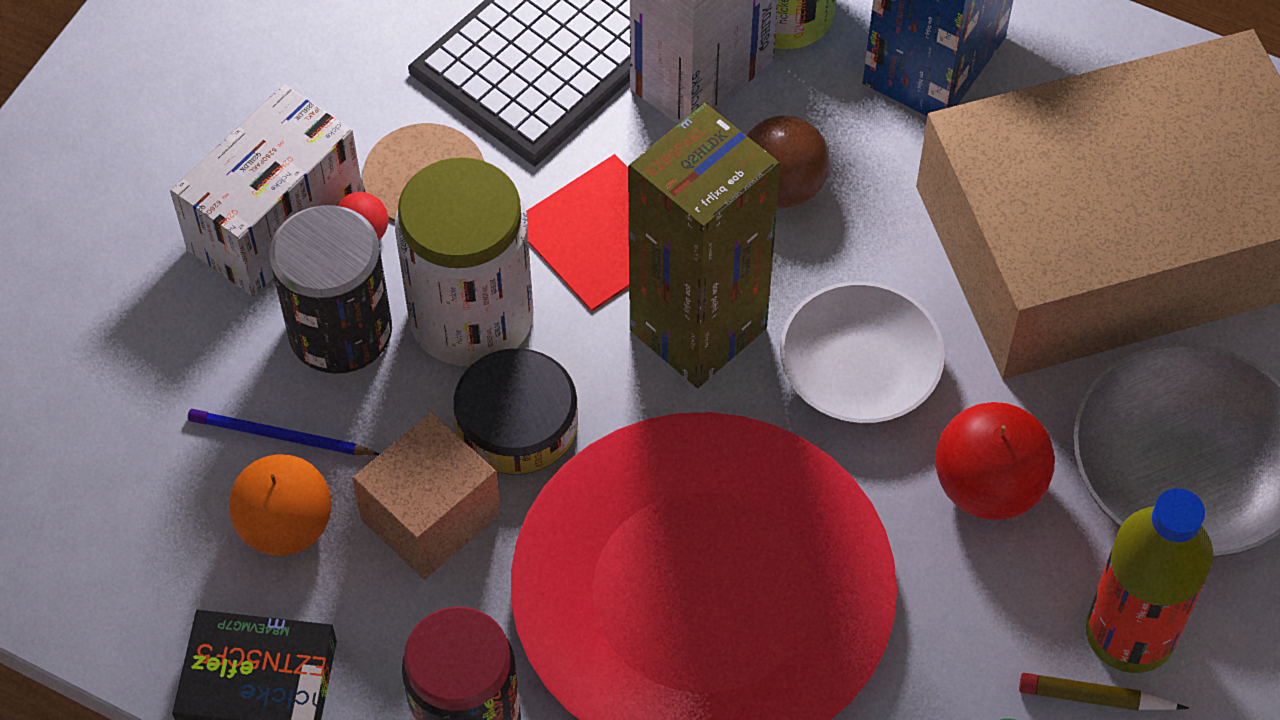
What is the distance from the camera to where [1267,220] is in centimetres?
171.7

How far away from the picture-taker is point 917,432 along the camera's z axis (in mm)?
1739

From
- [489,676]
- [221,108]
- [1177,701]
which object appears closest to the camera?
[489,676]

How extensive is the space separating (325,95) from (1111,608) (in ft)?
2.325

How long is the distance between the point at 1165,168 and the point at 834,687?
1.429ft

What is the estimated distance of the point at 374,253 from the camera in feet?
5.529

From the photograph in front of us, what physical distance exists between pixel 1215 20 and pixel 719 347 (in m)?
1.347

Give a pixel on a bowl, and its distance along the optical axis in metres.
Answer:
[862, 352], 1.767 metres

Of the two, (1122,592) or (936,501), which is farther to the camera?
(936,501)

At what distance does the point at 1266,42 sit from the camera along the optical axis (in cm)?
286.0

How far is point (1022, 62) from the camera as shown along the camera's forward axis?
6.239 ft

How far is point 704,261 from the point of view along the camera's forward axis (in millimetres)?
1616

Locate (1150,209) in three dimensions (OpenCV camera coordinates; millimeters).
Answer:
(351, -104, 1722)

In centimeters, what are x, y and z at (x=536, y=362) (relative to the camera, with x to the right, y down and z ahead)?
(-7.1, 0.2, 172.7)

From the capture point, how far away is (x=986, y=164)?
1.741 metres

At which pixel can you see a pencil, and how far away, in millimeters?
(278, 433), 1729 millimeters

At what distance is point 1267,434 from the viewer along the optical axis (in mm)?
1718

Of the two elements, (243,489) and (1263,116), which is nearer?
(243,489)

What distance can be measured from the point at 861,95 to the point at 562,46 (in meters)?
0.228
